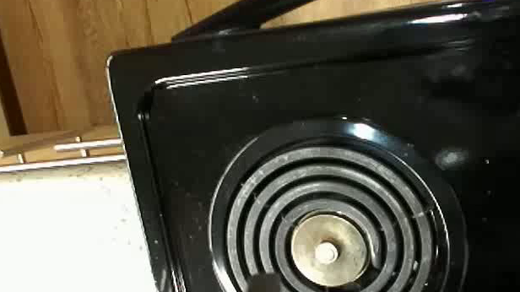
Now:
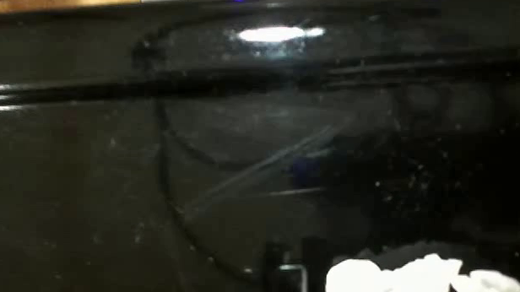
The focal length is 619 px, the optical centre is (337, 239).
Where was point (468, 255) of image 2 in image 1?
out of view
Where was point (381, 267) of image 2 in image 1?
out of view
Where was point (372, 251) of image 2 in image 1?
out of view
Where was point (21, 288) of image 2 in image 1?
[456, 141]
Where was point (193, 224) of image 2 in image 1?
out of view
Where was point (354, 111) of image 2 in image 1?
out of view
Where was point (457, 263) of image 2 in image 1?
out of view
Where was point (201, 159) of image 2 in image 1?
out of view
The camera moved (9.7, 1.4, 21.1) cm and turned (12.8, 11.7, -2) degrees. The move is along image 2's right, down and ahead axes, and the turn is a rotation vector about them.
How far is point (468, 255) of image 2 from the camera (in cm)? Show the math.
Same point in image 1: out of view, so can't triangulate
Depth ≈ 19.4 cm
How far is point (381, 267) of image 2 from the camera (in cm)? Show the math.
Same point in image 1: out of view, so can't triangulate
Depth ≈ 19.6 cm
